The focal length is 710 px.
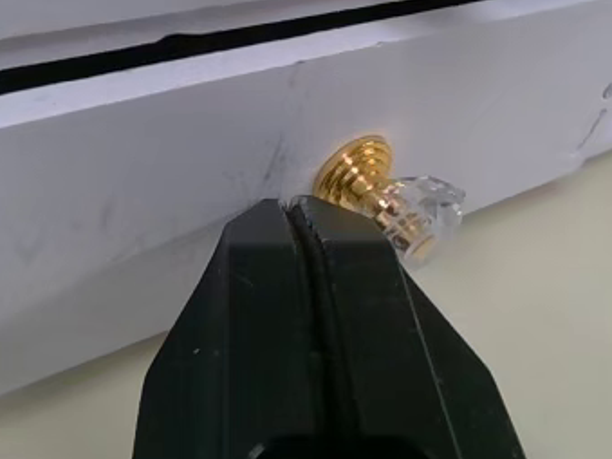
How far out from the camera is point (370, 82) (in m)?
0.094

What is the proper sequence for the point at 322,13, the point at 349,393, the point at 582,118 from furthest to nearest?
the point at 582,118
the point at 322,13
the point at 349,393

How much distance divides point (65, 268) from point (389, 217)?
43 mm

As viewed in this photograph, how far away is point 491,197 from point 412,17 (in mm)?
55

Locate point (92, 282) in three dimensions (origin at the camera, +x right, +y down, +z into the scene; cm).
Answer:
(-2.7, 0.7, 8.9)

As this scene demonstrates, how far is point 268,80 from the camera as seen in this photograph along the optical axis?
82 millimetres

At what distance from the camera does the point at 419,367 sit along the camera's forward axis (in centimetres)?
6.6

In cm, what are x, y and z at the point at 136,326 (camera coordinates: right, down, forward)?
(-2.4, 1.4, 10.2)

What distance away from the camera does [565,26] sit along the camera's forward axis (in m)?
0.112

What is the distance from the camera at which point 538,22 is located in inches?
4.22

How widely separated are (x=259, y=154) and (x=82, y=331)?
3.4 cm

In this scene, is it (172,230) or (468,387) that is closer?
(468,387)

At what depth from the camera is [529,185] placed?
14.7 centimetres

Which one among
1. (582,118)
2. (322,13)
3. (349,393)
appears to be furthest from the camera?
(582,118)

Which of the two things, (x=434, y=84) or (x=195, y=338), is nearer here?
(x=195, y=338)

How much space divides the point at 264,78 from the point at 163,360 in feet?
0.110

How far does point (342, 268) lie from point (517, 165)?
0.069 meters

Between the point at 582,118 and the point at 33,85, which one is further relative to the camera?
the point at 582,118

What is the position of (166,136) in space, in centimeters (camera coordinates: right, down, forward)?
(-1.6, -1.1, 7.9)

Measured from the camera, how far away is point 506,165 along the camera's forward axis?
0.134 m

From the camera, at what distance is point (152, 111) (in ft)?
0.249

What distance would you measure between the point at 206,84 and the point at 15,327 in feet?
0.127

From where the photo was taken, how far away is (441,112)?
10.9cm
